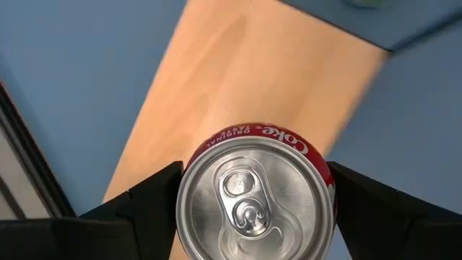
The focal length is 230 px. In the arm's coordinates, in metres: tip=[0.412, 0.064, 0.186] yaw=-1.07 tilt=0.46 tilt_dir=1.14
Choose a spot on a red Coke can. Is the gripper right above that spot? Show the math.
Red Coke can: at (257, 198)
Going straight down, the gripper lands at: (255, 173)
Error right in the picture ~ 0.005 m
Error up in the picture ~ -0.007 m
Picture right, in the arm's axes = (cos(yaw), sin(yaw)) = (cos(-1.07), sin(-1.07)) = (0.480, -0.877)
Picture up, in the arm's axes = (-sin(yaw), cos(yaw)) = (0.877, 0.480)
Move = error right * picture right + error up * picture up = 0.005 * (0.480, -0.877) + (-0.007) * (0.877, 0.480) = (-0.004, -0.008) m
Target = tip + move = (0.412, 0.064) + (-0.004, -0.008) = (0.408, 0.056) m
Distance to move = sqrt((-0.004)**2 + (-0.008)**2) = 0.009 m
Lined up (within 0.02 m)? 0.009 < 0.02, so yes
